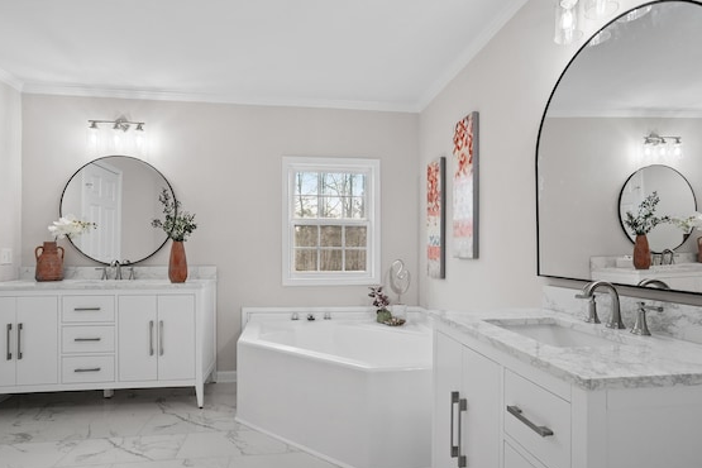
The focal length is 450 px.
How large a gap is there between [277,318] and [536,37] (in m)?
2.75

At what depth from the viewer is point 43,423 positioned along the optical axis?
9.61ft

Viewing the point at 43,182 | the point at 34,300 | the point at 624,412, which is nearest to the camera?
the point at 624,412

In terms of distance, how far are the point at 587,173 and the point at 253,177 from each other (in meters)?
2.75

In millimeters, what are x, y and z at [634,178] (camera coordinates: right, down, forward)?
(979, -189, 1576)

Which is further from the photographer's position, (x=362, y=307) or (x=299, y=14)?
(x=362, y=307)

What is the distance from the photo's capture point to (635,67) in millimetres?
1602

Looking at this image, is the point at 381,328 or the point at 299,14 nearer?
the point at 299,14

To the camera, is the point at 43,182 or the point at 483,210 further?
the point at 43,182

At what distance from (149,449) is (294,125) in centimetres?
268

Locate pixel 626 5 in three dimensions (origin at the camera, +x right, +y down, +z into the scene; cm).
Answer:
(100, -83, 168)

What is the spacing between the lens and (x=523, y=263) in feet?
7.73

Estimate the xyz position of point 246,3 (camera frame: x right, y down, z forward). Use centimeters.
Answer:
(-56, -124, 246)

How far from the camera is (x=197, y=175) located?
3.82 meters

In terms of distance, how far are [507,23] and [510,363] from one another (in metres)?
1.97

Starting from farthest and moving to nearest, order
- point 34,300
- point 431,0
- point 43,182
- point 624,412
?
point 43,182 → point 34,300 → point 431,0 → point 624,412

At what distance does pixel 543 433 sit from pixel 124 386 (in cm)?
296

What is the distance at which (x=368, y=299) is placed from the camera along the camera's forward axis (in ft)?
13.2

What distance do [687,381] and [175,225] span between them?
325 centimetres

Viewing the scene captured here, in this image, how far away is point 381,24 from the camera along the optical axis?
269 centimetres

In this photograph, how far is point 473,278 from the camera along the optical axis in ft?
9.65

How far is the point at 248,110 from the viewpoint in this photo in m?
3.91

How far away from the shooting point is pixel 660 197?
1483 millimetres
